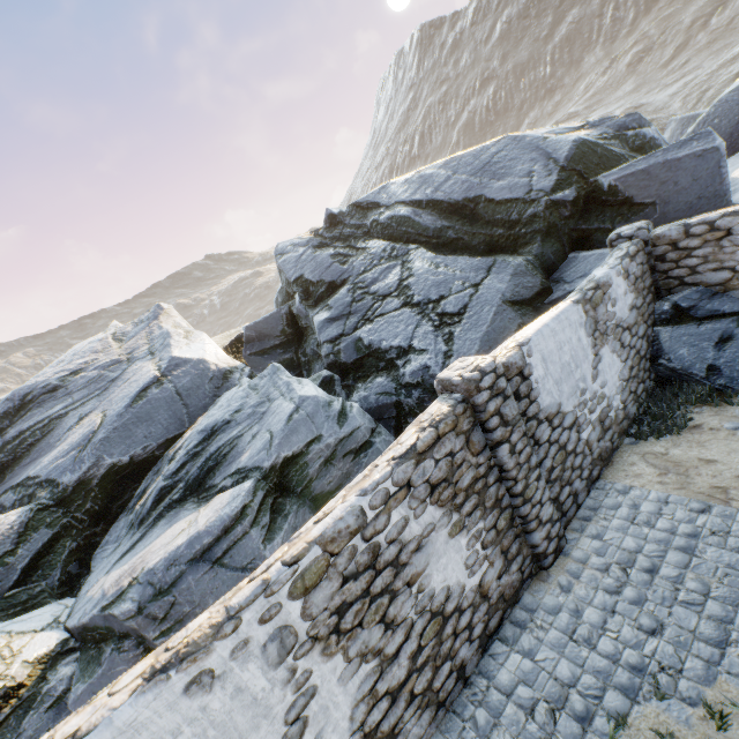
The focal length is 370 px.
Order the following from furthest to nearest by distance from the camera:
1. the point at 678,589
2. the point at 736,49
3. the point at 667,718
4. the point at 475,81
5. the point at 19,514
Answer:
1. the point at 475,81
2. the point at 736,49
3. the point at 19,514
4. the point at 678,589
5. the point at 667,718

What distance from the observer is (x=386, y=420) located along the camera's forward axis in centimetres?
943

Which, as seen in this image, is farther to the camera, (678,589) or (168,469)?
(168,469)

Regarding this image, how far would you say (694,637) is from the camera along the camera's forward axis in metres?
3.99

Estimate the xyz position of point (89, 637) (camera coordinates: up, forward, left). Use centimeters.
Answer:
(-476, 655, 496)

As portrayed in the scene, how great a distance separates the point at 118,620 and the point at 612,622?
712 cm

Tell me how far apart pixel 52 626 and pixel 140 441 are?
4.27 meters

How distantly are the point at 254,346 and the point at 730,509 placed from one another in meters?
15.0

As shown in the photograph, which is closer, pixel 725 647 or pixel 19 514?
pixel 725 647

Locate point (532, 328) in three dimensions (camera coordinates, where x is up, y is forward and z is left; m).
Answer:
(0.63, 5.71, -2.52)

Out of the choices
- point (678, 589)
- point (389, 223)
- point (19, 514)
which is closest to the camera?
point (678, 589)

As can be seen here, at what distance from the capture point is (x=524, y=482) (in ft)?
16.6

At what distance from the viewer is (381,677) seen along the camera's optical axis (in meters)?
3.86

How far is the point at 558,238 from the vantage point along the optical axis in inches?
400

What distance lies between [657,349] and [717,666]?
5.80 metres

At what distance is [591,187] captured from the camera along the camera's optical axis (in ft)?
32.0

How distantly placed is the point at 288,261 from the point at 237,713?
14.1 meters

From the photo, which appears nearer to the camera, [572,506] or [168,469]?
[572,506]

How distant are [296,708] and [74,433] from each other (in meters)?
11.4

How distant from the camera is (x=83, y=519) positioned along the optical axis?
9.60 metres

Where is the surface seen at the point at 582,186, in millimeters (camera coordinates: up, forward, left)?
(4853, 9797, -5649)

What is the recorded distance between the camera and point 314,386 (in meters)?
9.19

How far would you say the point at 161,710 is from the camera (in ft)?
9.09
